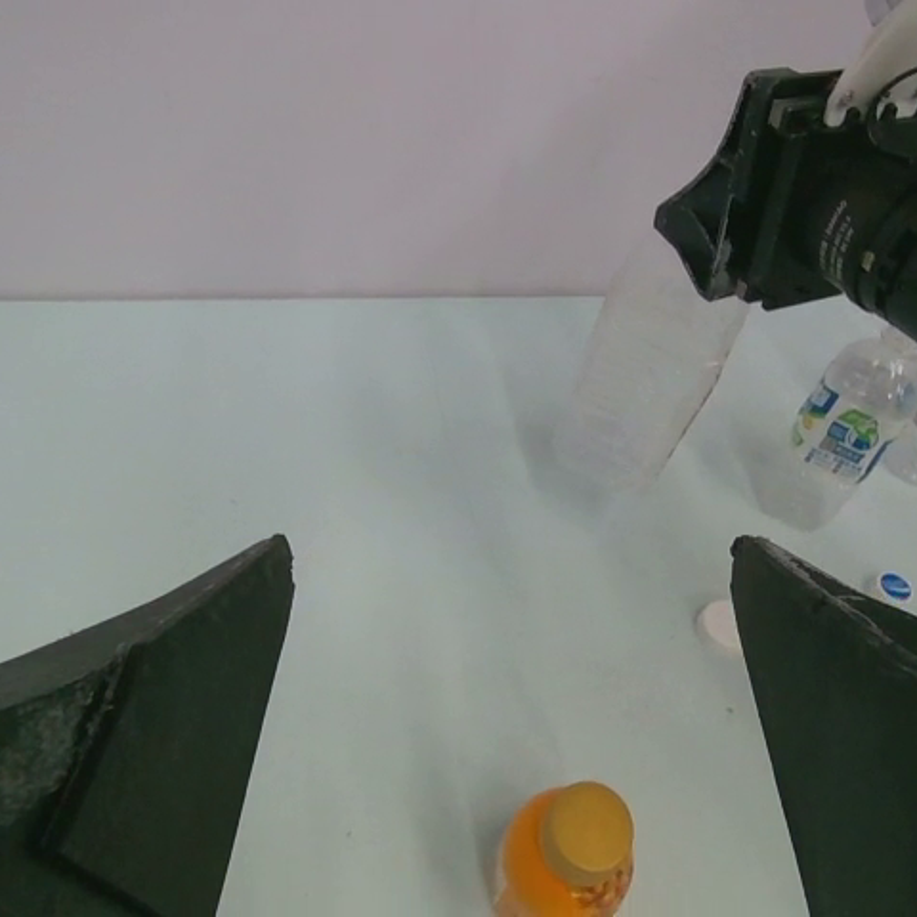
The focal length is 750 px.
lateral move to align with the white cap at [715, 621]: Right by 0.145 m.
the small orange bottle at [566, 849] lateral displacement relative to the gripper: Right by 0.022 m.
TCP advance needed to reach the white cap at [715, 621]: 0.176 m.
